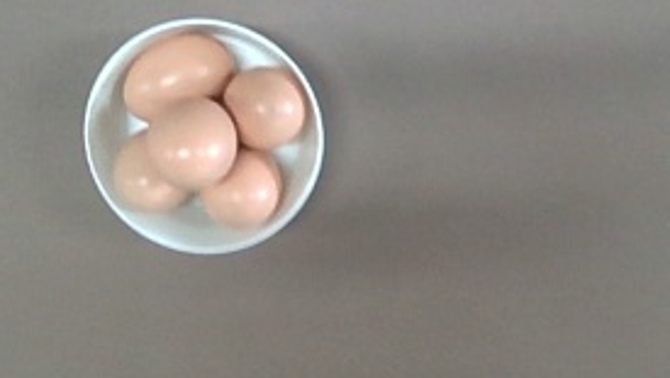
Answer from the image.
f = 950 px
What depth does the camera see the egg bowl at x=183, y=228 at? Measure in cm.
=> 48.7
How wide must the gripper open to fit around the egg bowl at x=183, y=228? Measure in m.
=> 0.122
